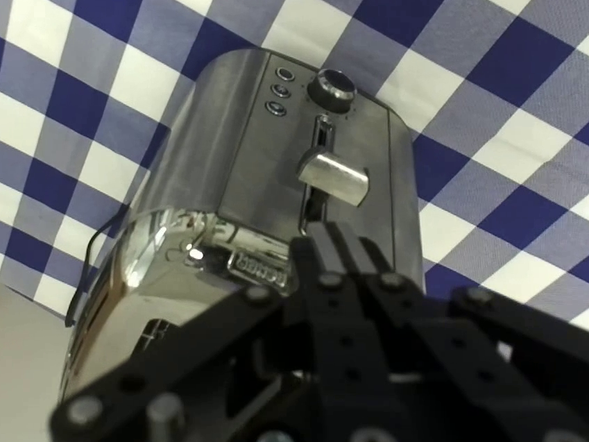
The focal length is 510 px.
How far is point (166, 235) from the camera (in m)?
0.22
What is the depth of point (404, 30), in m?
0.31
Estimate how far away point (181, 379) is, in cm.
9.2
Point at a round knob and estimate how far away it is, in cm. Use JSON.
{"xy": [332, 91], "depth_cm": 28.4}
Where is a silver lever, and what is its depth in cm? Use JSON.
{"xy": [334, 177], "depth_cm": 21.5}
